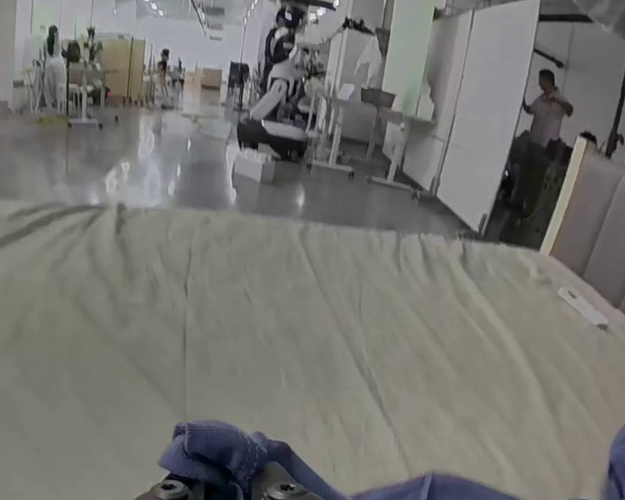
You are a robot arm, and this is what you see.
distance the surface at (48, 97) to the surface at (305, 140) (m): 4.18
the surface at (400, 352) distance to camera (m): 0.55
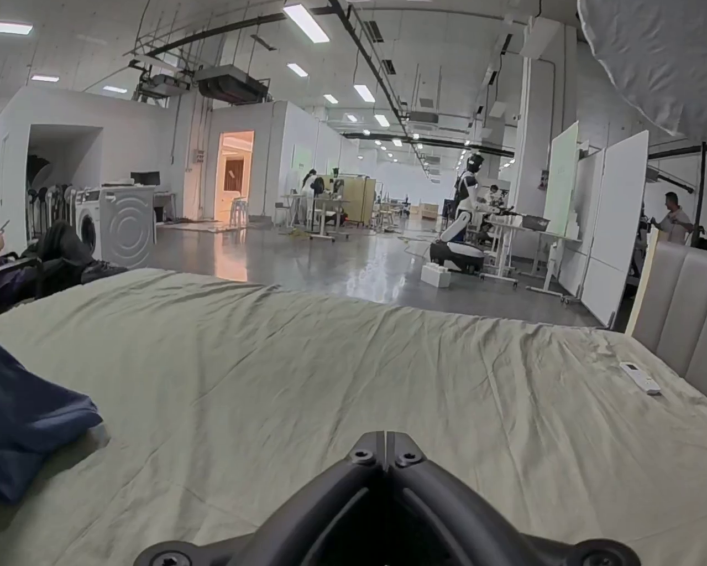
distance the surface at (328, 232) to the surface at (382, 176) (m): 2.23
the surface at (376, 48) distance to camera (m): 6.10
